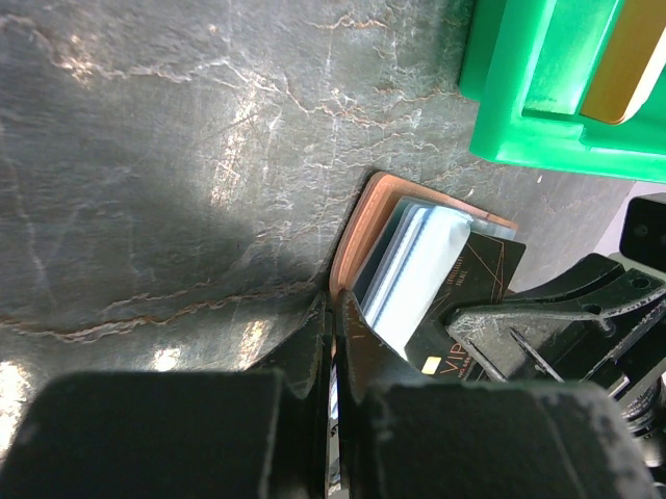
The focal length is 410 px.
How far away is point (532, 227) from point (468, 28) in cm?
21.3

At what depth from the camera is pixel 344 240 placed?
14.2cm

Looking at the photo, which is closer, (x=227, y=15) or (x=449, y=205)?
(x=227, y=15)

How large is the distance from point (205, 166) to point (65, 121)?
0.029 metres

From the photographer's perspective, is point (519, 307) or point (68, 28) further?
point (519, 307)

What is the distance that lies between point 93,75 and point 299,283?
0.277 ft

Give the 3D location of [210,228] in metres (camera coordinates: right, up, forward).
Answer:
(-0.032, 0.006, 0.101)

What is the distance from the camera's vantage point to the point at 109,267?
0.285 ft

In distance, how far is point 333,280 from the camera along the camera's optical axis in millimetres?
147

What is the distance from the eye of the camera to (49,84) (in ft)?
0.213

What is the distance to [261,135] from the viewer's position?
0.322 ft

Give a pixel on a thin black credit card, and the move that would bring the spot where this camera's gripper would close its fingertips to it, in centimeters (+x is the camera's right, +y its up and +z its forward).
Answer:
(478, 276), offset (7.0, 0.7, 5.1)

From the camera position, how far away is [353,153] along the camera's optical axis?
0.409ft

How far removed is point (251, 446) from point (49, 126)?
0.212 ft

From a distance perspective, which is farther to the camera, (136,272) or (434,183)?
(434,183)

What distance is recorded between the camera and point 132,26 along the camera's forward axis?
69 mm

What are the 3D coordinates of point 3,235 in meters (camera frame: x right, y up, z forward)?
(-0.058, 0.003, 0.070)

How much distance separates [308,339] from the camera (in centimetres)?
9.9
